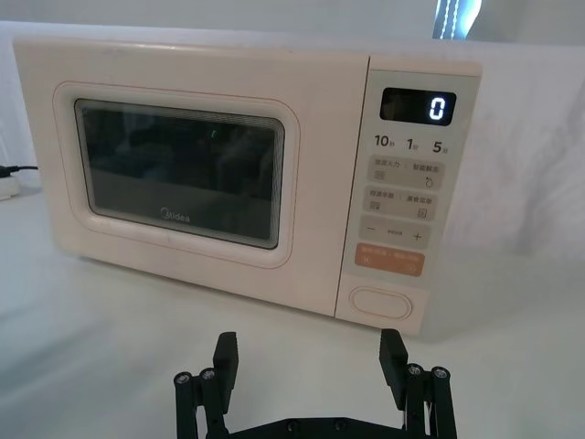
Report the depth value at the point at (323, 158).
30.1 centimetres
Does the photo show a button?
yes
